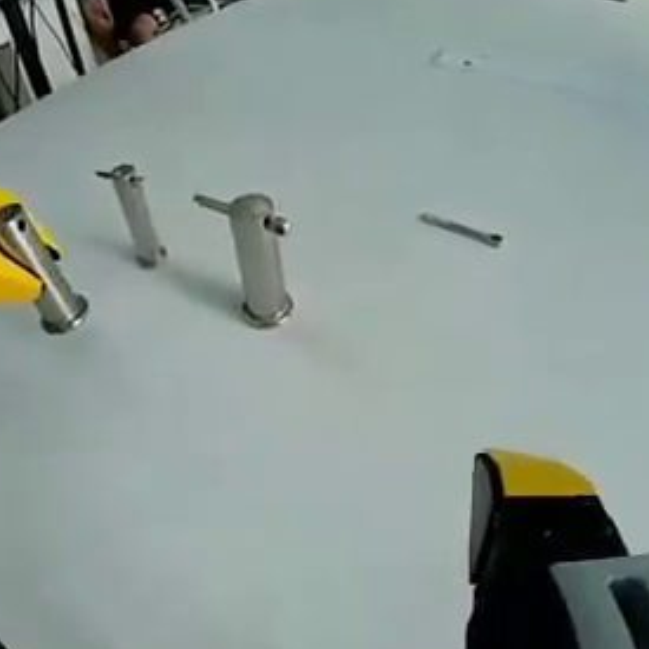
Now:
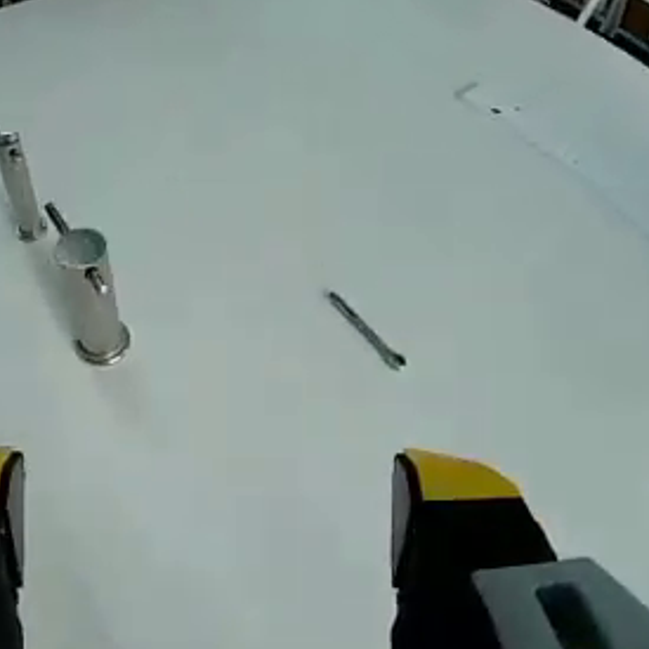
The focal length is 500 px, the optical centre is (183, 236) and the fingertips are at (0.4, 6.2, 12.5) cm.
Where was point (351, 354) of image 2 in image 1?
[461, 251]
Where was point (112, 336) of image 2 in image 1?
[277, 300]
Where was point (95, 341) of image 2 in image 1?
[264, 305]
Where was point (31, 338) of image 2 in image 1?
[200, 329]
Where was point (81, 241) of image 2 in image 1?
[244, 202]
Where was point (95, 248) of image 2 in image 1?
[259, 202]
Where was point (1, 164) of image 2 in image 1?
[118, 193]
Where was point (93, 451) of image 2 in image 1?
[304, 388]
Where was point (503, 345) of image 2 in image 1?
[562, 206]
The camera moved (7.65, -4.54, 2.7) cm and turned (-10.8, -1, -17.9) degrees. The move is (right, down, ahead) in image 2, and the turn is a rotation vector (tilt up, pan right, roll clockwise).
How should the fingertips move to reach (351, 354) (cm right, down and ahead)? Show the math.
Same point in image 1: (461, 251)
Lens distortion: too large to triangulate
Estimated depth ~ 21.6 cm
Right of the camera ~ 7.7 cm
Down from the camera ~ 5.4 cm
From the fingertips = (right, down, depth) - fingertips = (7.7, 5.4, 21.6) - (0.4, 6.2, 12.5) = (7.3, -0.8, 9.1) cm
Is that point where the fingertips would close? no
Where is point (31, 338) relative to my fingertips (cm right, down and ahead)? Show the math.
Same point in image 1: (200, 329)
Lens distortion: small
Without the rotation = (200, 329) rotated by (10.8, 1, 17.9) degrees = (194, 237)
Disparity in x = 194 - 31 = 163 px
Pixels from centre = 194 - 183 = 11 px
Depth = (focal length * move right - pixels from centre * move ahead) / disparity = (500 * 7.65 - 11 * 2.7) / 163 = (3825 - 29.7) / 163 = 3795.3 / 163 = 23.3 cm
Right of the camera ~ -7.4 cm
Down from the camera ~ 5.0 cm
From the fingertips = (right, down, depth) - fingertips = (-7.4, 5.0, 23.3) - (0.4, 6.2, 12.5) = (-7.8, -1.2, 10.8) cm
Is that point where the fingertips would close? no
